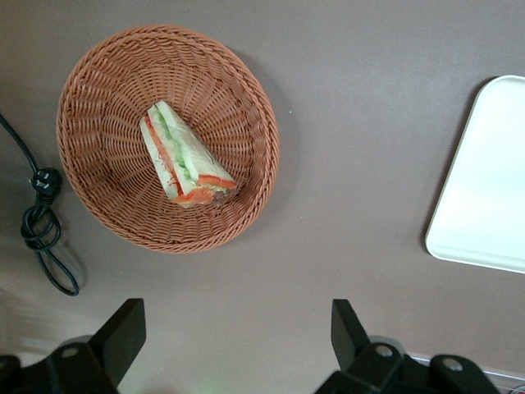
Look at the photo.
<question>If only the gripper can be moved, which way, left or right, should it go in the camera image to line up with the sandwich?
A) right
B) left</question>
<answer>B</answer>
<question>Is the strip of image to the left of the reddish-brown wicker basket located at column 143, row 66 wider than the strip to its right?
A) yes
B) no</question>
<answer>B</answer>
